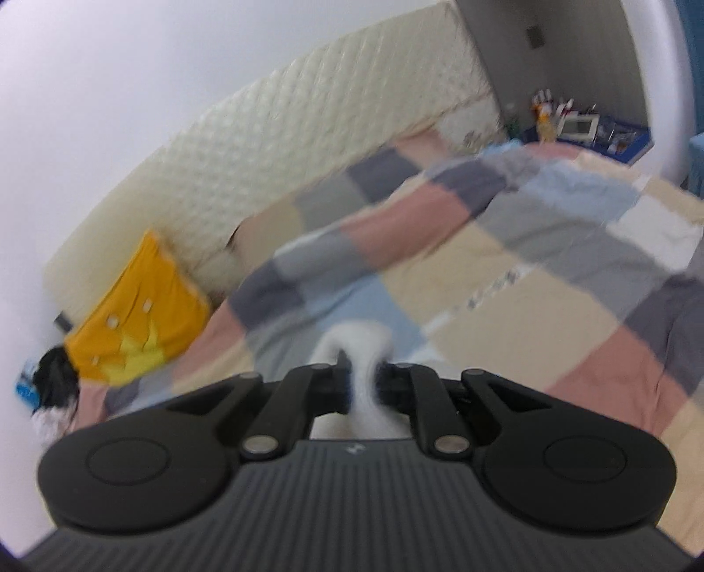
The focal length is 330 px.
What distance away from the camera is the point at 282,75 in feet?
2.69

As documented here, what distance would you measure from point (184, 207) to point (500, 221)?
88.9 centimetres

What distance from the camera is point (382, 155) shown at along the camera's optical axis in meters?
0.93

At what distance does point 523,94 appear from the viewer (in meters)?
1.01

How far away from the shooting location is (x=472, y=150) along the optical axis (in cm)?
102.2

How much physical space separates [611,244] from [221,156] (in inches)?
39.56

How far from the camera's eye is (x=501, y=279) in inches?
21.52

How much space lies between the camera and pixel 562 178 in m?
0.63

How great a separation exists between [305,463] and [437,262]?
2.089ft

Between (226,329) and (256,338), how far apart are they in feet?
0.39

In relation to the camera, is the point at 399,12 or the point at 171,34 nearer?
the point at 171,34

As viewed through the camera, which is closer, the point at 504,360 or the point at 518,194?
the point at 504,360

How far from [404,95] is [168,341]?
3.412 feet

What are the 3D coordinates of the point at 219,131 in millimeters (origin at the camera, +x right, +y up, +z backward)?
(-409, 419, -847)

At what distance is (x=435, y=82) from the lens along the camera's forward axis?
0.92 meters

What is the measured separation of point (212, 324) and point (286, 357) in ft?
1.00

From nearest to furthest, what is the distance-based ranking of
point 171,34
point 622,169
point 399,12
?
point 622,169
point 171,34
point 399,12

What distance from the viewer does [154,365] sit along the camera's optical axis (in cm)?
81.7

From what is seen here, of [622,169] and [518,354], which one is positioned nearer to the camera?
[518,354]

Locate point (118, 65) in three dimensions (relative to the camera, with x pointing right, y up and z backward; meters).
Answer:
(-0.800, 0.693, -0.705)

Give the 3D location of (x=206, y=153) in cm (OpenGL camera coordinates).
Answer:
(-45.2, 35.7, -86.3)

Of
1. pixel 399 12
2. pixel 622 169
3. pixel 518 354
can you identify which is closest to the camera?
pixel 518 354

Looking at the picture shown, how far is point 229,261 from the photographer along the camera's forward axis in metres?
1.00
